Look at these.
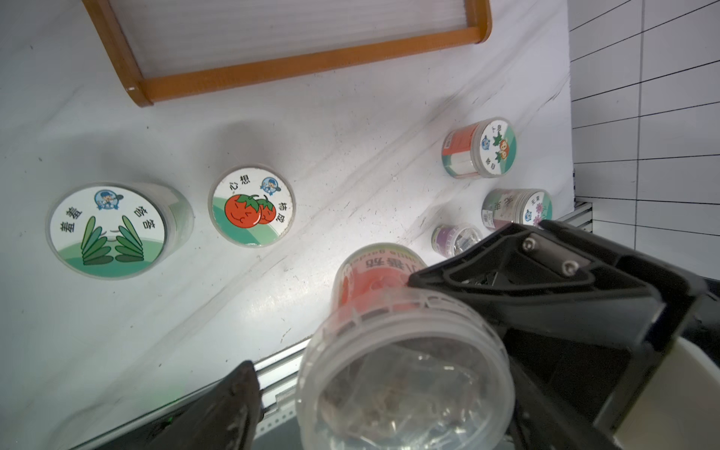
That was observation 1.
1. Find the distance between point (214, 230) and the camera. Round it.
About 32 cm.
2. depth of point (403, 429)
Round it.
About 9 cm.
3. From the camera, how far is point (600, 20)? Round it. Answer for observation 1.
About 51 cm.
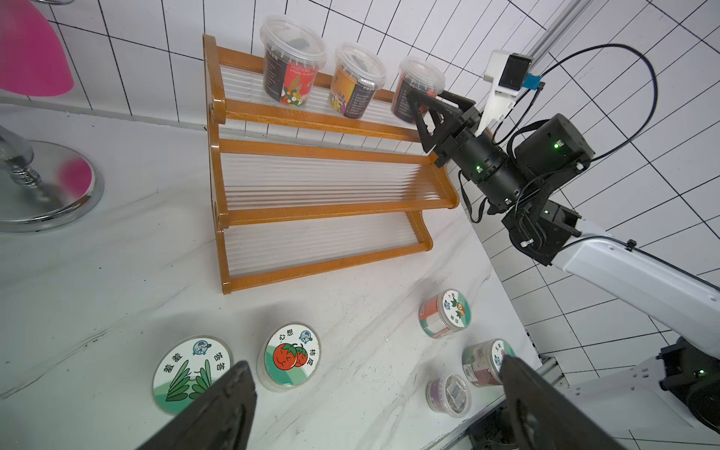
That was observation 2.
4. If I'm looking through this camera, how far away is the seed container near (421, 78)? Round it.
About 34 cm.
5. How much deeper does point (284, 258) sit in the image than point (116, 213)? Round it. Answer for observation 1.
About 15 cm.
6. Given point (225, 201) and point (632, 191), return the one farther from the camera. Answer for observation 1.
Point (632, 191).
